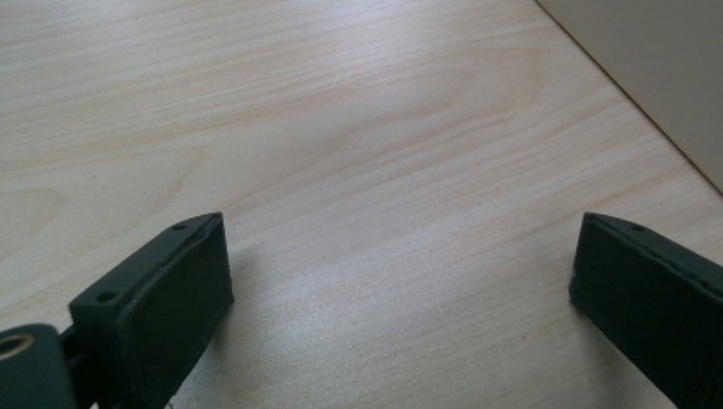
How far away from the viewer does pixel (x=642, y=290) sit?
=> Depth: 7.6 centimetres.
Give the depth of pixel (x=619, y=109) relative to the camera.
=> 16.2 centimetres or so.
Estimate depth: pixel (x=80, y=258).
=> The depth is 13.2 centimetres.
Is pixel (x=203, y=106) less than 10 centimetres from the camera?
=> Nope.
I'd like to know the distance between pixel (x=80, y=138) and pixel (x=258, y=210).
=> 8.7 centimetres or so.
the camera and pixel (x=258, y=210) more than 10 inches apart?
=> Nope.
